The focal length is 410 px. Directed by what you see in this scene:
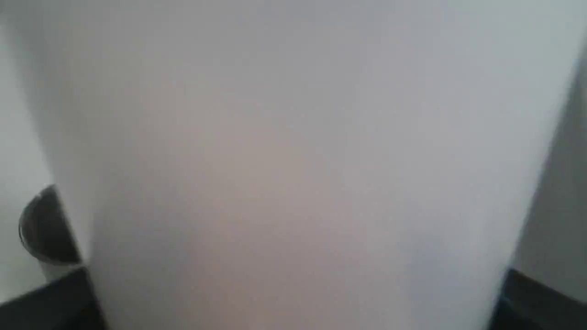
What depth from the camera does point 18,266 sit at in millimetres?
365

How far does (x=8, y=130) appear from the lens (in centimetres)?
51.1
